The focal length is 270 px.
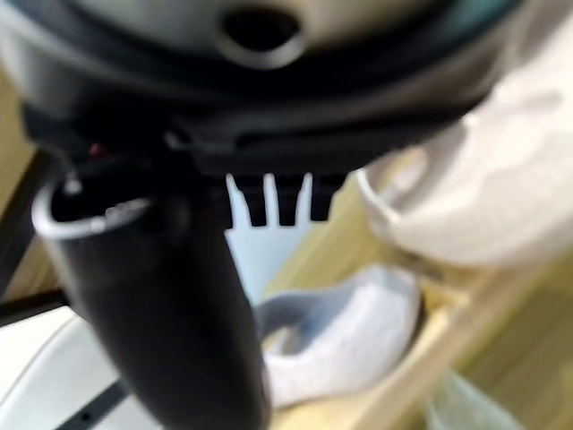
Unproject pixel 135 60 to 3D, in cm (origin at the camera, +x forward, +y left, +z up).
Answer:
(4.5, 2.5, 2.7)

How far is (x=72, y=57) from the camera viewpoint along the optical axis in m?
0.044

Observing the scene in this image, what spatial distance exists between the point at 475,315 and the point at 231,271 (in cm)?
13.2

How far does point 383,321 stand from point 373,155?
0.356 feet

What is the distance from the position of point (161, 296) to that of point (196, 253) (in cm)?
1.2

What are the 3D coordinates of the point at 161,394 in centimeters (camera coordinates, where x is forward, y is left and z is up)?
(7.2, 3.3, -4.6)

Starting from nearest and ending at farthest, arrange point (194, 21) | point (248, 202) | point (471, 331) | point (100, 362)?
point (194, 21), point (248, 202), point (471, 331), point (100, 362)

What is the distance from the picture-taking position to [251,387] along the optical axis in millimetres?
85

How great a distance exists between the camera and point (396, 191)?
0.586 ft

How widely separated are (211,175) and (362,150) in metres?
0.037

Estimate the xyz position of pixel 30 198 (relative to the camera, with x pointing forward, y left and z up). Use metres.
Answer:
(0.261, 0.248, 0.025)

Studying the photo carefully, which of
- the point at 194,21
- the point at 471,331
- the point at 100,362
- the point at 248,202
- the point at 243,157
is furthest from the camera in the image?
the point at 100,362

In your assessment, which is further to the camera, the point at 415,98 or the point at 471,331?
the point at 471,331

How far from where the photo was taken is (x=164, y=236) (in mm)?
58

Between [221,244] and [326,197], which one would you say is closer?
[221,244]

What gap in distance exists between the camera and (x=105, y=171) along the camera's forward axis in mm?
55

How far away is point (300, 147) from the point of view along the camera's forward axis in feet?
0.200

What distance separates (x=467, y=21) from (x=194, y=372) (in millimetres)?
94

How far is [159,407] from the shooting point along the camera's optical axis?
0.244 ft

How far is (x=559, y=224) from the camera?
0.110m

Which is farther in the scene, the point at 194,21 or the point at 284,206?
the point at 284,206

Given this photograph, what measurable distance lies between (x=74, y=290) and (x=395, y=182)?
181mm

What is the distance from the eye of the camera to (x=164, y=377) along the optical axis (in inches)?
2.75
